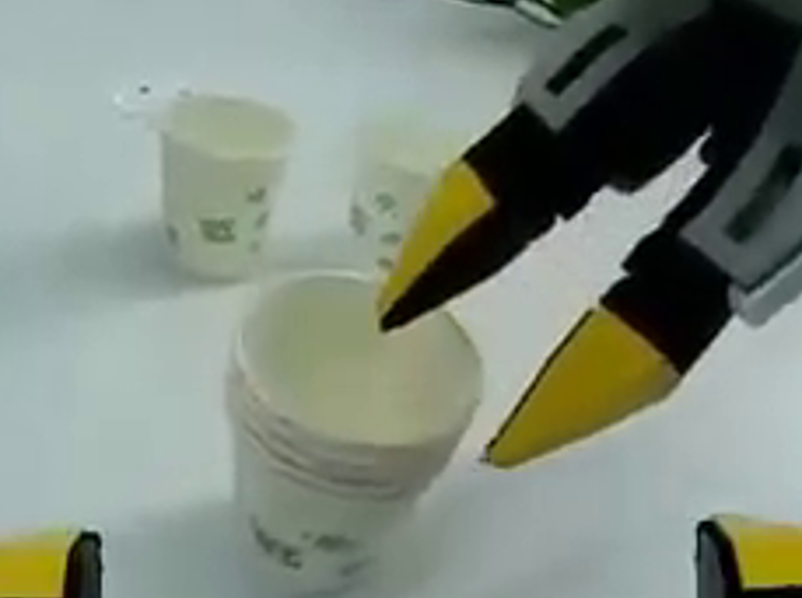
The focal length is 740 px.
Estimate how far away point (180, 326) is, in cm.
36.6
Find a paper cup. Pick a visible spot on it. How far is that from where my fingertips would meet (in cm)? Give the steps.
Where the fingertips would meet: at (379, 484), depth: about 12.4 cm
Paper cup: at (401, 148), depth: about 40.8 cm
Ahead = object depth - fingertip depth = 40.8 - 12.4 = 28.4 cm
Right of the fingertips: about 0.7 cm
Down from the fingertips: about -7.8 cm
Straight-line distance = sqrt(ahead^2 + right^2 + down^2) = sqrt(28.4^2 + 0.7^2 + (-7.8)^2) = 29.5 cm
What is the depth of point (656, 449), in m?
0.36
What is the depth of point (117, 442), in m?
0.29
